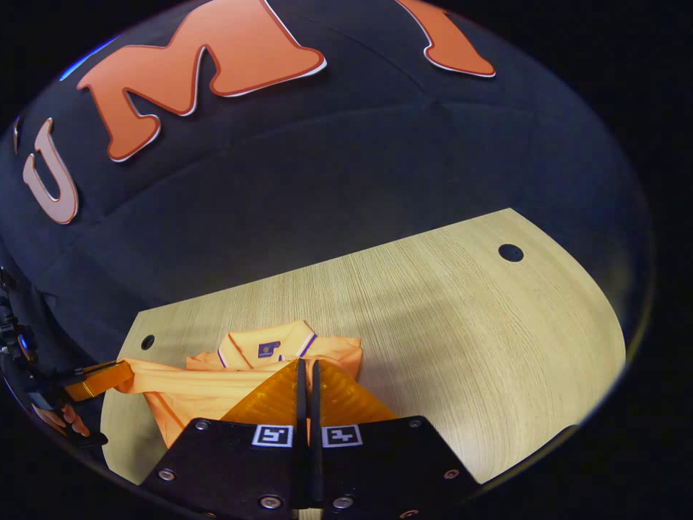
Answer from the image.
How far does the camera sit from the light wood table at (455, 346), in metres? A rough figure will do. about 0.27 m
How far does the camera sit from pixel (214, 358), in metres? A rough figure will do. about 0.32 m
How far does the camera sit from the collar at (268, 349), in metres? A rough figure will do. about 0.33 m
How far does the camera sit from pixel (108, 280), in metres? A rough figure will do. about 0.35 m
